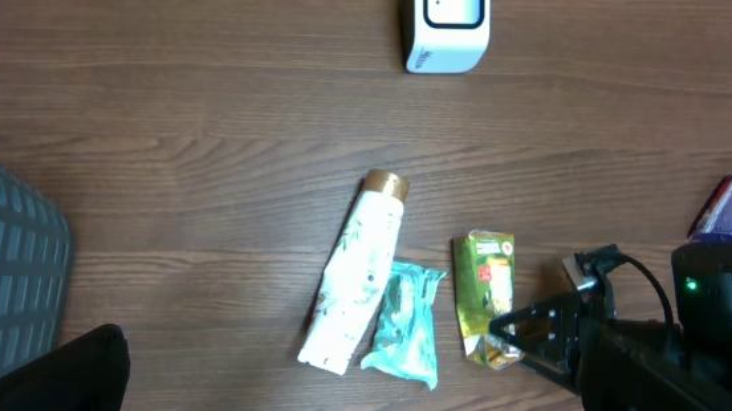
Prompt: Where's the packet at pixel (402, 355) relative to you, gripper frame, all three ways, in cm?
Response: right by 5.4 centimetres, then down by 25.6 centimetres, then forward by 24.2 centimetres

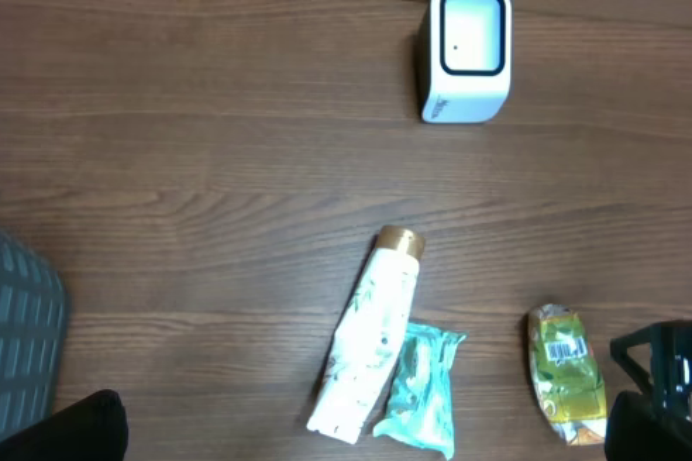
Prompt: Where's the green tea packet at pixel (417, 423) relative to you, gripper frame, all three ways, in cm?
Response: right by 5.4 centimetres, then down by 25.5 centimetres, then forward by 24.2 centimetres

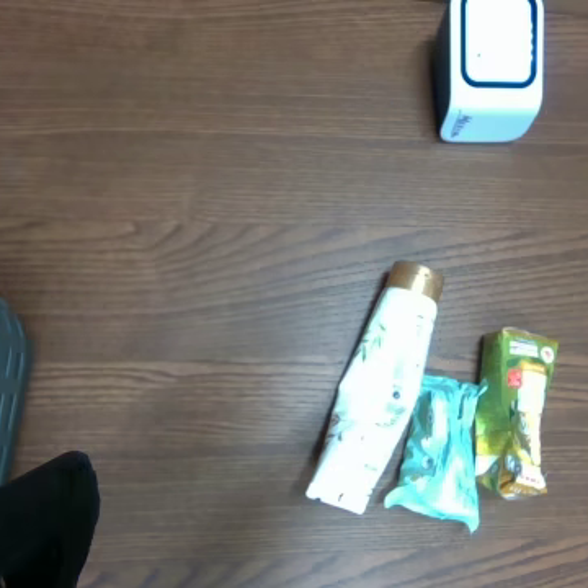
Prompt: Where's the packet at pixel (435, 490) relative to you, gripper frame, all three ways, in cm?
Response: right by 5.4 centimetres, then down by 25.6 centimetres, then forward by 24.2 centimetres

